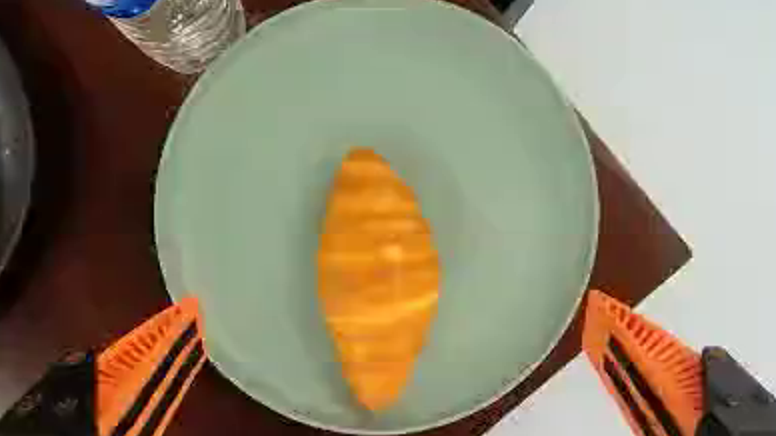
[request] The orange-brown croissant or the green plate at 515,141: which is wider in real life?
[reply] The green plate
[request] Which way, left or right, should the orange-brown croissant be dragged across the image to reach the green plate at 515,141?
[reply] Right
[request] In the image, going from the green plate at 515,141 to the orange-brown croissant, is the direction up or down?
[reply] Down
